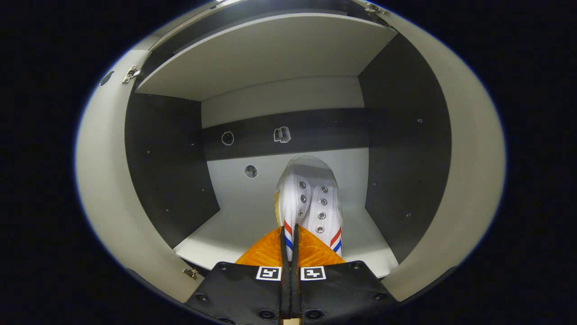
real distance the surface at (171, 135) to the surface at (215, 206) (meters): 0.289
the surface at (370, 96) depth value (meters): 0.266
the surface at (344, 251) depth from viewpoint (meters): 0.218
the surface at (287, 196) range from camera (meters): 0.144
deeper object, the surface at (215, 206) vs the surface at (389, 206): surface at (215, 206)
